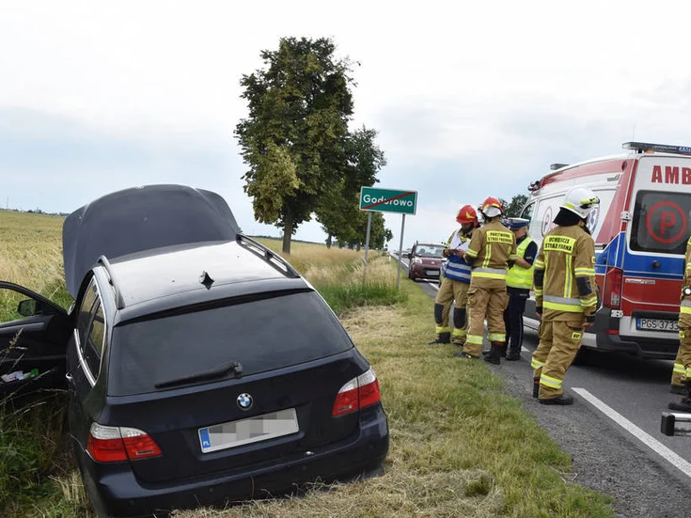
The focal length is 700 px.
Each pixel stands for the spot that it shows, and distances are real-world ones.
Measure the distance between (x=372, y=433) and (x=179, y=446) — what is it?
104 centimetres

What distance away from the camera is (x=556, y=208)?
9.50 m

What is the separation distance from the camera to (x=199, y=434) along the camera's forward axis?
3.34 metres

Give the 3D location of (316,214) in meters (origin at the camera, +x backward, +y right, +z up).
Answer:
(-42.11, -1.75, 2.64)

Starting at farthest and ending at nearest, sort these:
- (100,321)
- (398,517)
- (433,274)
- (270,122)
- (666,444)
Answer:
(270,122), (433,274), (666,444), (100,321), (398,517)

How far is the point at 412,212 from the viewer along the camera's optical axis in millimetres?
16015

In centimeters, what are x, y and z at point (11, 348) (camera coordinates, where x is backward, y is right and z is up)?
(-528, -252, -68)

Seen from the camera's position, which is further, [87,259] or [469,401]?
[87,259]

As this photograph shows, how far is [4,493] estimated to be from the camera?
4682 millimetres

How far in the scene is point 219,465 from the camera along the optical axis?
3.37 m

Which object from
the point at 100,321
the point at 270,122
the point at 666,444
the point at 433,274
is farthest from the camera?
the point at 270,122

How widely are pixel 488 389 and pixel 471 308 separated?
192cm

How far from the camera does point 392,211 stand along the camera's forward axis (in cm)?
1596

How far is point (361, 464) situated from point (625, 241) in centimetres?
506

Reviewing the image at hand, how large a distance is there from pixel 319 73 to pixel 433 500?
3749 cm

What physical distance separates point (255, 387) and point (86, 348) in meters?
1.50

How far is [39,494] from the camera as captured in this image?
194 inches

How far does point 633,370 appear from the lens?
862cm

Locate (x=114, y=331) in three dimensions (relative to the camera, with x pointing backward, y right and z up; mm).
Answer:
(-3551, -1176, -369)

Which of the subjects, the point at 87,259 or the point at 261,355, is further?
the point at 87,259

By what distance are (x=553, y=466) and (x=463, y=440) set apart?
62 cm

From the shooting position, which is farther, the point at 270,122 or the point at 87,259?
the point at 270,122

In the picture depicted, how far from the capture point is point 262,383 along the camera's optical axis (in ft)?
11.3
